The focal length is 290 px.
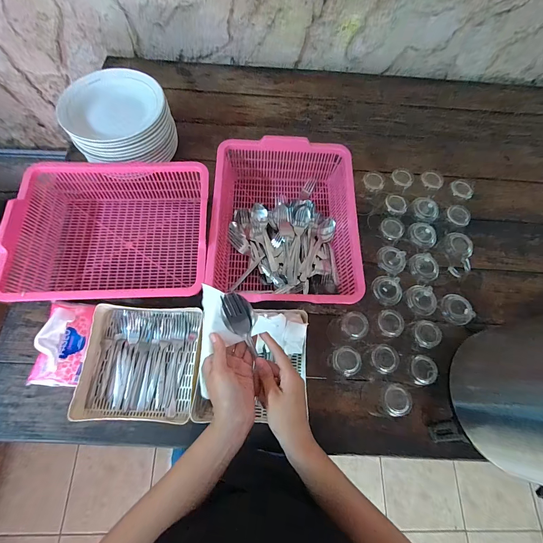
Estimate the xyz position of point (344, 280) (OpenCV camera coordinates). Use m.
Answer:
(0.159, 0.019, 0.630)

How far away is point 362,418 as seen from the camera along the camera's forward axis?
1.892 feet

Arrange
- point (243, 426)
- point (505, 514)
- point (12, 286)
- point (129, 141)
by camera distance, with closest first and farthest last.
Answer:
1. point (243, 426)
2. point (12, 286)
3. point (129, 141)
4. point (505, 514)

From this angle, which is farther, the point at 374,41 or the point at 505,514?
the point at 505,514

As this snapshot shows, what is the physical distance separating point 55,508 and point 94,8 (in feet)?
5.456

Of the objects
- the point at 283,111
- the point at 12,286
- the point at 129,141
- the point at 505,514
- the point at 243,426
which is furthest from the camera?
the point at 505,514

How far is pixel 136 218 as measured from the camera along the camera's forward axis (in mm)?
708

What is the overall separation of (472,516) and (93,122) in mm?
1772

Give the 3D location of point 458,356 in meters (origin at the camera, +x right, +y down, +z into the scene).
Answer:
(0.332, 0.152, 0.515)

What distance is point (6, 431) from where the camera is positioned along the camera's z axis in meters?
0.541

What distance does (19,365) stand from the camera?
58.7 cm

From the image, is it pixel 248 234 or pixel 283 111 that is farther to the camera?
pixel 283 111

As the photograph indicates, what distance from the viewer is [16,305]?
2.036 feet

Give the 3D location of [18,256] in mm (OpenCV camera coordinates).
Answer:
(-514, -30, 589)

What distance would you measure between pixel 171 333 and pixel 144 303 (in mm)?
109

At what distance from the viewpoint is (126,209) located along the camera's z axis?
28.20 inches

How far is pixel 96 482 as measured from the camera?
109.3cm

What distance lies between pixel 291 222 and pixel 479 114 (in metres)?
0.715

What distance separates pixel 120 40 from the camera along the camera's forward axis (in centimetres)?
91.8

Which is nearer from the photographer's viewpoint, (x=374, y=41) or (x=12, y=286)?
(x=12, y=286)

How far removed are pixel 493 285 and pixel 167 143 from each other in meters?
0.853

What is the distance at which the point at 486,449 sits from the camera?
1.524ft

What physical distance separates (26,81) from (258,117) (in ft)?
3.058
